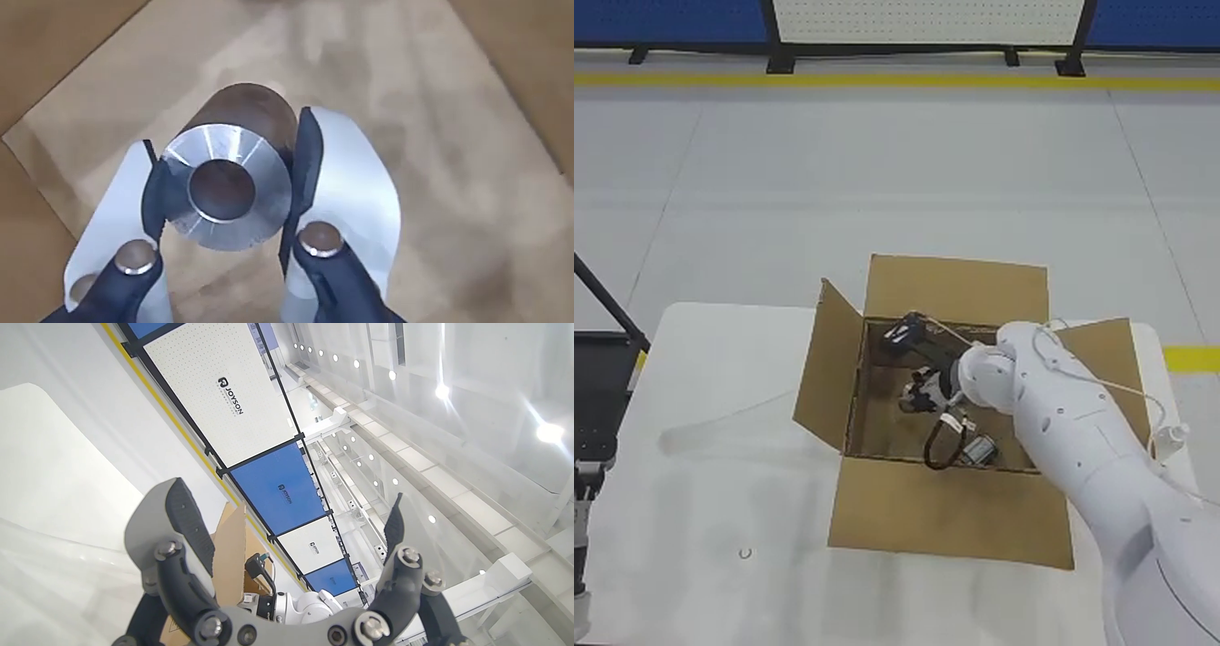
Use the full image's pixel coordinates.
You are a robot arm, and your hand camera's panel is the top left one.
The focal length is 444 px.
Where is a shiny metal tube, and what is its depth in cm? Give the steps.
Position in the image: (204, 225)
Edges: (165, 161), (288, 170)
Apparent size = √((288 - 165)² + (170 - 161)²) = 123 px
Actual size ≈ 3.2 cm
Depth = focal length · actual size / apparent size = 444 · 3.2 / 123 = 11.6 cm
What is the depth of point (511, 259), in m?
0.200
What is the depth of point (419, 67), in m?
0.194
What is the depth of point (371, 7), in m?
0.193
